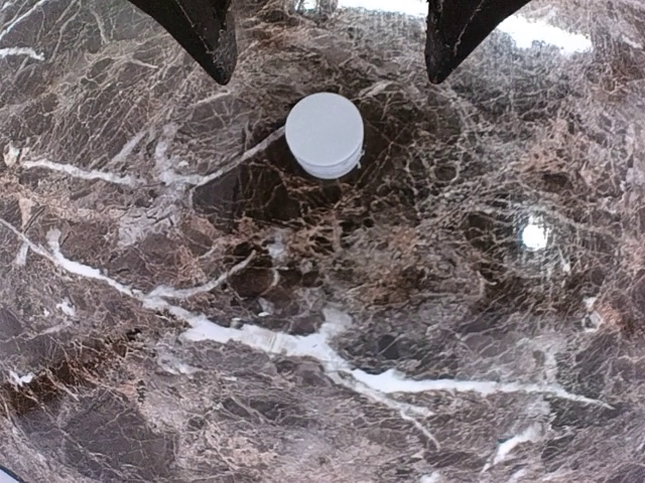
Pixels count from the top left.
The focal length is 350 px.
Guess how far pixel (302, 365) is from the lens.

121 millimetres.

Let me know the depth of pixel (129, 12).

Roughly 122 millimetres from the viewpoint.

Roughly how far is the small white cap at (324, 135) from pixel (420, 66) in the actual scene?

Best guess: 54 millimetres.

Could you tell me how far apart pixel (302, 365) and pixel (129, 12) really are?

Estimated: 179 millimetres.

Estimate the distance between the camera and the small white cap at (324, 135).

Its depth is about 98 millimetres.

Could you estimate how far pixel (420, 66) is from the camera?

117 millimetres from the camera.

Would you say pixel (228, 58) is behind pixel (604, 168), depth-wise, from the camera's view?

no

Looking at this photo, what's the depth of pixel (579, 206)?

Roughly 115 millimetres from the viewpoint.

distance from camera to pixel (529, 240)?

Looks like 116 millimetres.

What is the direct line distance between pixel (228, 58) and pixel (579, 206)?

approx 138 millimetres

